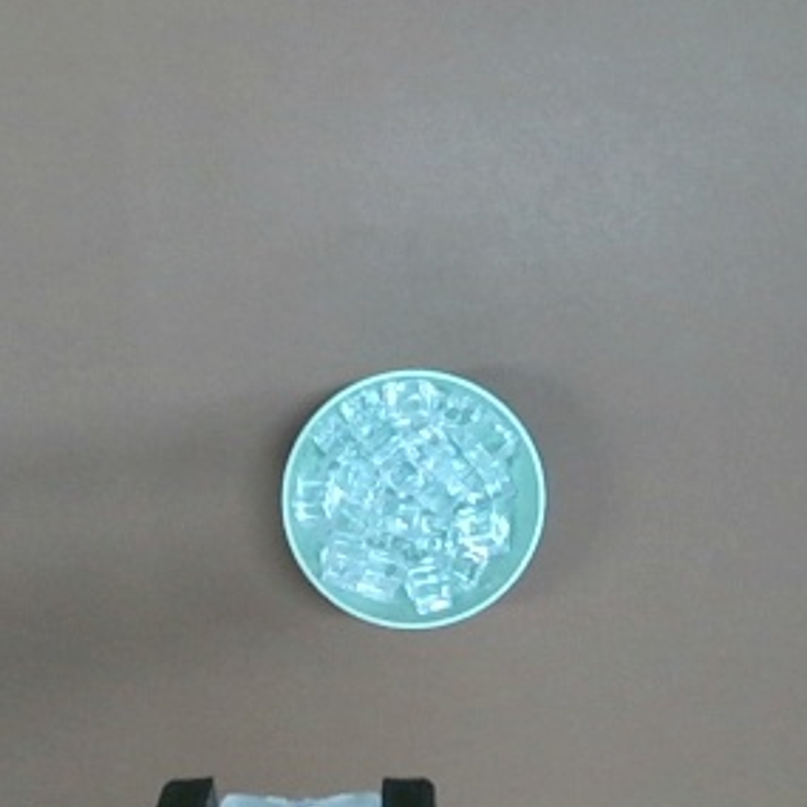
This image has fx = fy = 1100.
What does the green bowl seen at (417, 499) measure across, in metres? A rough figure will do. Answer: 0.14 m.
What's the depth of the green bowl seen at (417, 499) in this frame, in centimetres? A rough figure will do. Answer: 58 cm.
